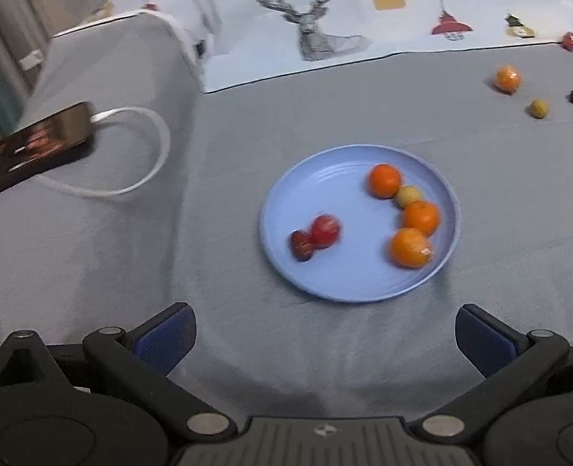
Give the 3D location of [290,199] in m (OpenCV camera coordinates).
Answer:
(0.005, -0.036, 0.437)

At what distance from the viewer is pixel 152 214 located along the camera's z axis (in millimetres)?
389

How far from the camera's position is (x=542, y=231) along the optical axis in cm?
35.9

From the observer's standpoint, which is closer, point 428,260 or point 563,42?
point 428,260

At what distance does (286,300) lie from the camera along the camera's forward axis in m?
0.380

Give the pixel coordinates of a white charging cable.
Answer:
(167, 140)

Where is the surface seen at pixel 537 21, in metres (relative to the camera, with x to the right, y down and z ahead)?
(0.473, -0.402, 0.574)

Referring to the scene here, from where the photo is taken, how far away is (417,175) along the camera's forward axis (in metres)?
0.419

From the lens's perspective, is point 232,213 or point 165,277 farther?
point 232,213

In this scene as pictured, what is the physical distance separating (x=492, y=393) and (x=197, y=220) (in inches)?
16.75

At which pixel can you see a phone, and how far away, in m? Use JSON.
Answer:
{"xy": [31, 145], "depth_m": 0.328}

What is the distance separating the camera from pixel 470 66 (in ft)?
1.789

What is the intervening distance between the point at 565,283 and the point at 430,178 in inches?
7.22

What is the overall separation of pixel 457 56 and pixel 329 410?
560 mm

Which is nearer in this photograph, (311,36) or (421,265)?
(421,265)

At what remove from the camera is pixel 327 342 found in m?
0.349

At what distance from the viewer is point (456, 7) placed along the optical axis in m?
0.605

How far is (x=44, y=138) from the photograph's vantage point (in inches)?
13.00

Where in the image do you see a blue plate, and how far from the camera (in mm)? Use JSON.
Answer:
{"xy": [319, 196], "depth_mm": 438}

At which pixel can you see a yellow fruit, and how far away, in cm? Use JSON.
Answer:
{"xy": [538, 107], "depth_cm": 44.7}

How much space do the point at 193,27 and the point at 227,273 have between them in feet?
1.413
